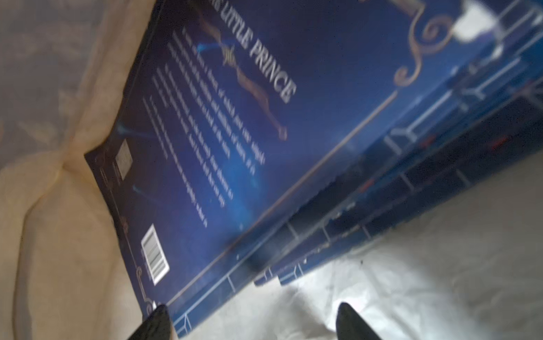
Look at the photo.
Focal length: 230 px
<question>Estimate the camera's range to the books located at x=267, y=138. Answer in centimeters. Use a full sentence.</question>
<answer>Along the camera's viewing axis, the books located at x=267, y=138 is 10.3 centimeters out.</answer>
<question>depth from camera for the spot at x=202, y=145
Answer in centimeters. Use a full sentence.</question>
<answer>From the lens, the spot at x=202, y=145 is about 12.4 centimeters away.</answer>
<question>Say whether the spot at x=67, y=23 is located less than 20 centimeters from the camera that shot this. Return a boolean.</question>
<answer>True</answer>
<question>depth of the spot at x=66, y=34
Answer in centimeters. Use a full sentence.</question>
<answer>From where the picture was taken, the spot at x=66, y=34 is about 11.9 centimeters away.</answer>
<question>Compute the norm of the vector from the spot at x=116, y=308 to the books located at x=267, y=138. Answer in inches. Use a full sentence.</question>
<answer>The straight-line distance between the spot at x=116, y=308 and the books located at x=267, y=138 is 6.4 inches.</answer>
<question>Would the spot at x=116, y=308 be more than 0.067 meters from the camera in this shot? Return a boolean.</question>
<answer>True</answer>
